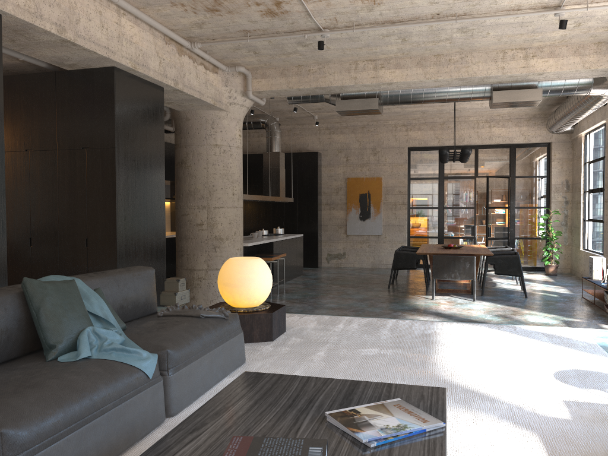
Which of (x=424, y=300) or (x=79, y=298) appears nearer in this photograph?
(x=79, y=298)

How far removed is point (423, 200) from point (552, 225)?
3092 millimetres

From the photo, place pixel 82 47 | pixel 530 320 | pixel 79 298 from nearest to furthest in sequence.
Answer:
pixel 79 298
pixel 82 47
pixel 530 320

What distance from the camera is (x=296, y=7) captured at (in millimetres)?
5573

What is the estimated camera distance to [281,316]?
4.42 m

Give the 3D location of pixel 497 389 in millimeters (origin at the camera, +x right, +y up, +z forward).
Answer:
(1129, -945, 3076)

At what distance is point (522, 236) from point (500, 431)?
11.4 m

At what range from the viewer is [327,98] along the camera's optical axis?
859cm

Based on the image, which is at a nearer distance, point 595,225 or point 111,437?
point 111,437

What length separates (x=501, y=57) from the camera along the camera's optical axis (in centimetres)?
708

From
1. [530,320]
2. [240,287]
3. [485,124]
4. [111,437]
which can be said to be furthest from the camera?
[485,124]

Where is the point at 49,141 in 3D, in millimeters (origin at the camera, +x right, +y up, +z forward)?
(-2773, 948, 5740)

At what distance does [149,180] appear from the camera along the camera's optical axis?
617 centimetres

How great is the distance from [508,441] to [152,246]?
4761 mm

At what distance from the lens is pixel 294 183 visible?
13.8 meters

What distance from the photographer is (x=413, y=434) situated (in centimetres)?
172

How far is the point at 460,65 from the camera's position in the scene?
23.7ft

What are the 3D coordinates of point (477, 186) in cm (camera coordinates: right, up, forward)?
(632, 151, 1923)

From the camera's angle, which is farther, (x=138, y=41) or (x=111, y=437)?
(x=138, y=41)

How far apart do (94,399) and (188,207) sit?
241 inches

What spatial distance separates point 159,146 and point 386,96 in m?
3.75

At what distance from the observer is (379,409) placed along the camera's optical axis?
6.21ft

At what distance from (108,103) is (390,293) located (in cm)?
592
